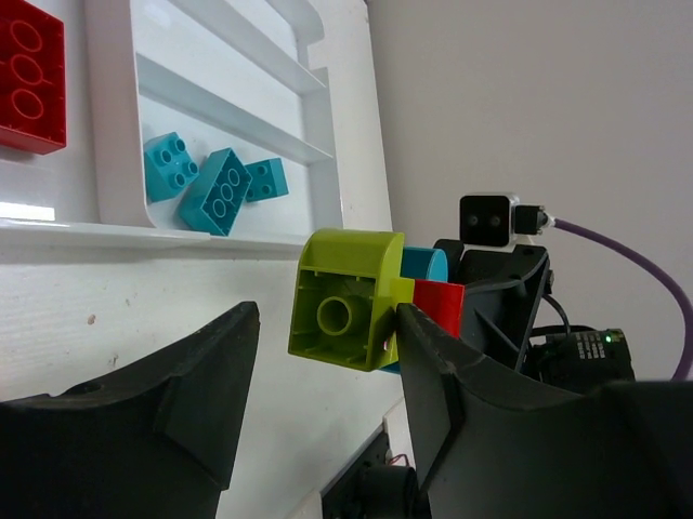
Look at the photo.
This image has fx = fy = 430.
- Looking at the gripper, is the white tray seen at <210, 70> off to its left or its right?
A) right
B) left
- B
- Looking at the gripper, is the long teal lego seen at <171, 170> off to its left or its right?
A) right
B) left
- B
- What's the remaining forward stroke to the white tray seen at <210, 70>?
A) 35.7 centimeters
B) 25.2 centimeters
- B
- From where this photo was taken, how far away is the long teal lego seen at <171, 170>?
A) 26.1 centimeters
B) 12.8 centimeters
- A
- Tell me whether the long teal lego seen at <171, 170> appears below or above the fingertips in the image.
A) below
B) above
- B
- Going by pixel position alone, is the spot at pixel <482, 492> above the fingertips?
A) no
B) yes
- A
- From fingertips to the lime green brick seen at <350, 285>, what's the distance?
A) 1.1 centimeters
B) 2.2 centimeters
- A
